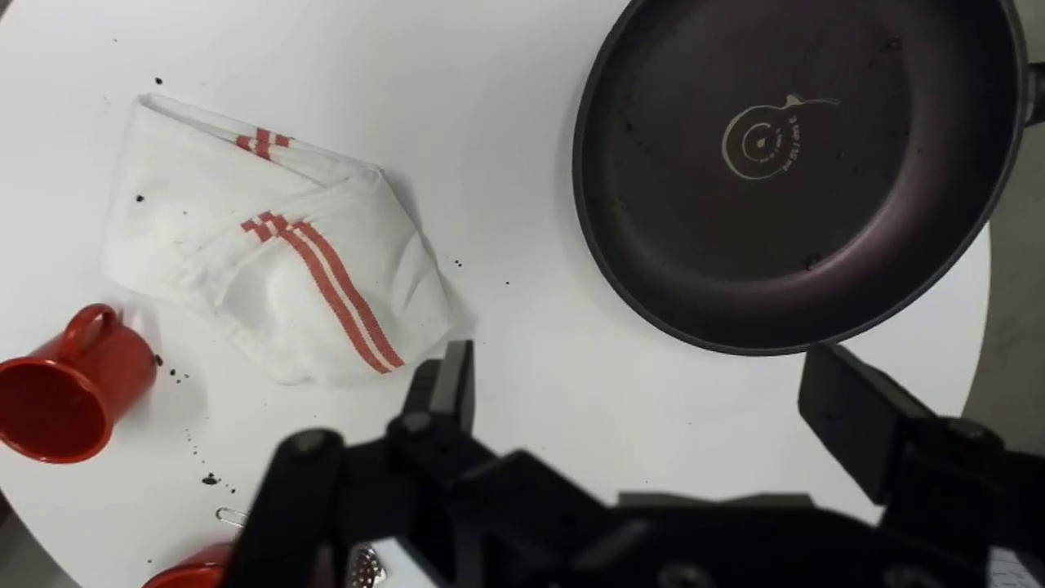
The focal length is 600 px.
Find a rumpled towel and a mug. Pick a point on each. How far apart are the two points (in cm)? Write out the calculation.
Rumpled towel: at (313, 252), depth ≈ 43.8 cm
Mug: at (99, 375), depth ≈ 44.2 cm
Gap in the image plane ≈ 18.3 cm
Depth gap = 44.2 − 43.8 = 0.4 cm
Straight-line distance = √(gap in the image plane² + depth gap²) = √(18.3² + 0.4²) = 18.3 cm
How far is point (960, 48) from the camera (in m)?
0.428
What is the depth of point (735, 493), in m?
0.595
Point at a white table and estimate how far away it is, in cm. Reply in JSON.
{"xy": [506, 99], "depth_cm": 44.3}
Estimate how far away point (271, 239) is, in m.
0.430
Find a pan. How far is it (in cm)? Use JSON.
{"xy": [824, 203], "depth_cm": 48.3}
